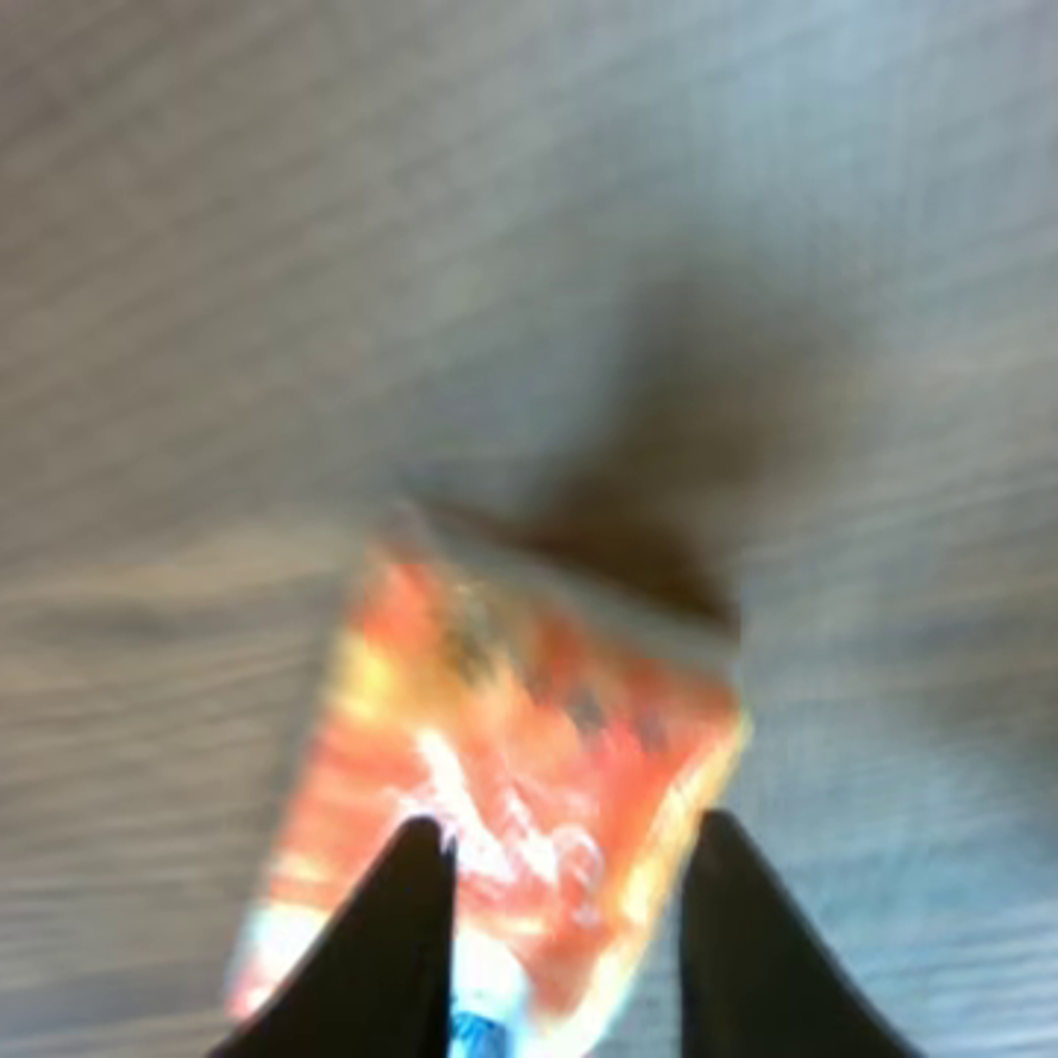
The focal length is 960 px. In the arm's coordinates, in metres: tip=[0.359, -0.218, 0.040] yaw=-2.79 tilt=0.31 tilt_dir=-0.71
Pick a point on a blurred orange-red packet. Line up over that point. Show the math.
Blurred orange-red packet: at (492, 780)
Spot straight below the gripper: (582, 757)
Offset right in the picture ≈ -0.012 m
Offset up in the picture ≈ -0.005 m
Picture right, in the arm's axes = (cos(yaw), sin(yaw)) = (cos(-2.79), sin(-2.79)) = (-0.939, -0.344)
Picture up, in the arm's axes = (-sin(yaw), cos(yaw)) = (0.344, -0.939)
Move = offset right * picture right + offset up * picture up = -0.012 * (-0.939, -0.344) + (-0.005) * (0.344, -0.939) = (0.010, 0.009) m
Target = tip + move = (0.359, -0.218) + (0.010, 0.009) = (0.369, -0.209) m
Length of the move = sqrt(0.010^2 + 0.009^2) = 0.013 m
Lined up before the move (within 0.02 m)? 0.013 < 0.02, so yes
